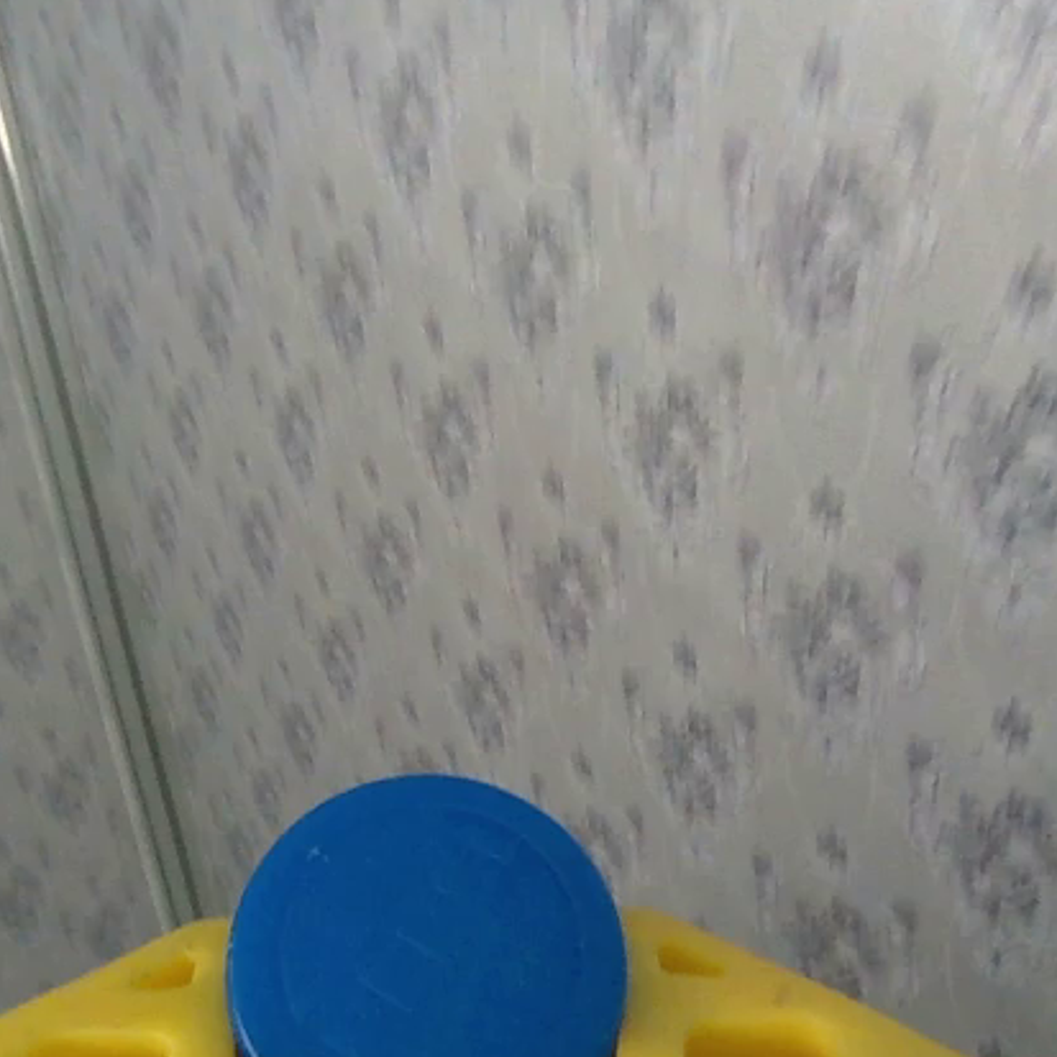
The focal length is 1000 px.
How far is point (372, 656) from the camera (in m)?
0.544
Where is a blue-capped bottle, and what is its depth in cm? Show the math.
Position in the image: (426, 978)
Edge pixels: (229, 994), (625, 994)
Size in the image = 625 - 229 = 396 px
True size ≈ 2.7 cm
Distance from the camera = focal length × true size / size in the image = 1000 × 2.7 / 396 = 6.8 cm
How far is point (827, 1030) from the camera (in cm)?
6.9
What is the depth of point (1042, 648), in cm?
29.0
